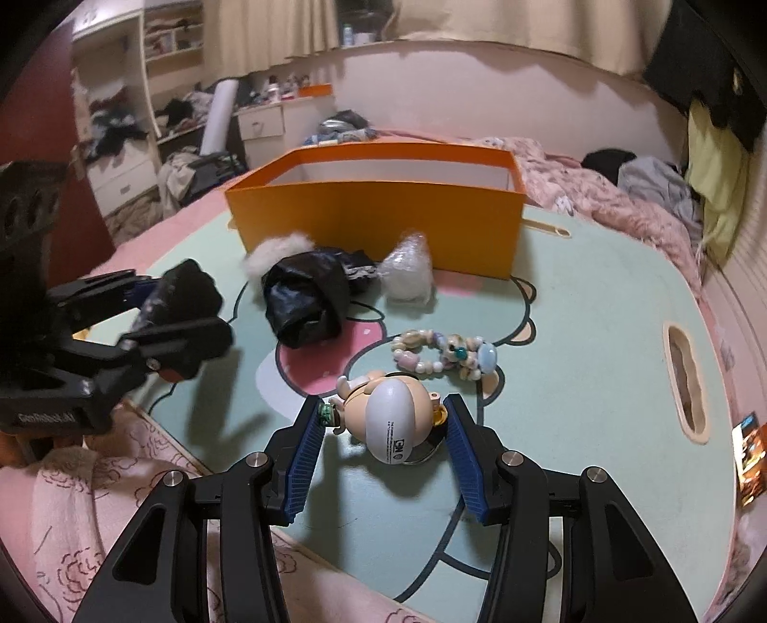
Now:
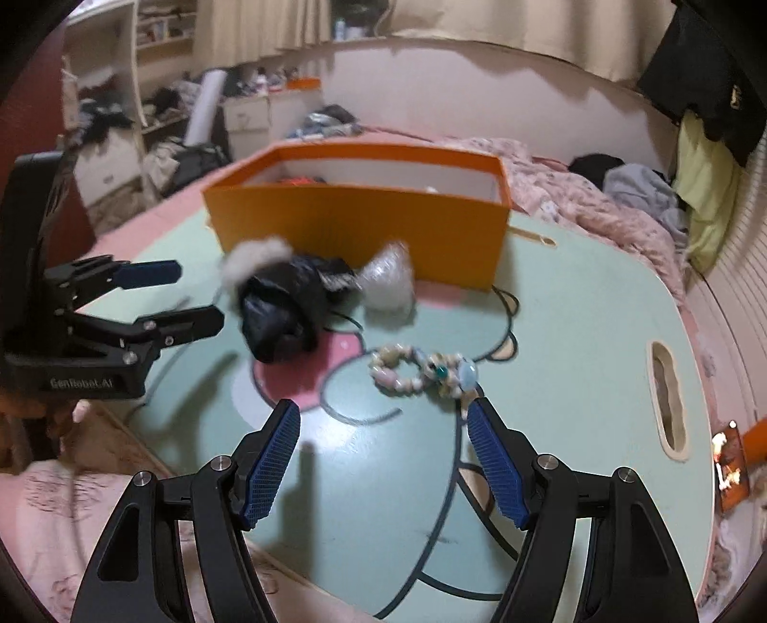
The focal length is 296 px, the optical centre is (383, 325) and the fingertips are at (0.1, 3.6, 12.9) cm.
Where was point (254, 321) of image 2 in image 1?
[279, 306]
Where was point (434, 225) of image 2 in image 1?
[451, 217]
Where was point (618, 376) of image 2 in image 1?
[635, 359]
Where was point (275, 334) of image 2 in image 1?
[300, 319]
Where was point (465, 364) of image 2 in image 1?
[484, 348]
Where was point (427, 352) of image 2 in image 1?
[447, 336]
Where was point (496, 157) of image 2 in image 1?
[510, 154]
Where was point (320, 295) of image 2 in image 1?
[342, 283]
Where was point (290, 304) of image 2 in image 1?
[314, 290]
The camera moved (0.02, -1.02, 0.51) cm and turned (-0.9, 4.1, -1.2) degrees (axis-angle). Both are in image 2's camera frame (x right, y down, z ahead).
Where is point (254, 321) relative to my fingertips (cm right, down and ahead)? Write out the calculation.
Match in image 1: (279, 306)
Lens distortion: small
Without the rotation = (279, 306) rotated by (0.9, -4.1, 1.2) degrees = (255, 298)
Disparity in y = 298 − 321 = -23 px
Pixels from centre = 298 − 325 = -27 px
Depth = (focal length × move down − pixels from centre × move ahead) ÷ disparity = (296 × (-1.02) − (-27) × 0.51) ÷ (-23) = (-301.92 − (-13.77)) ÷ (-23) = -288.15 ÷ (-23) = 12.5 cm
Right of the camera ≈ -5.8 cm
Down from the camera ≈ -0.2 cm
From the fingertips = (right, down, depth) − fingertips = (-5.8, -0.2, 12.5) − (0.1, 3.6, 12.9) = (-5.9, -3.8, -0.4) cm
Would the fingertips close on that exact spot? no
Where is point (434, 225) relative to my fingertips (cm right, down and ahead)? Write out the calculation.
Match in image 1: (451, 217)
Lens distortion: too large to triangulate
Depth by eye ≈ 17.1 cm
Right of the camera ≈ 3.1 cm
Down from the camera ≈ -6.1 cm
From the fingertips = (right, down, depth) − fingertips = (3.1, -6.1, 17.1) − (0.1, 3.6, 12.9) = (3.0, -9.7, 4.2) cm
Would the fingertips close on that exact spot? no
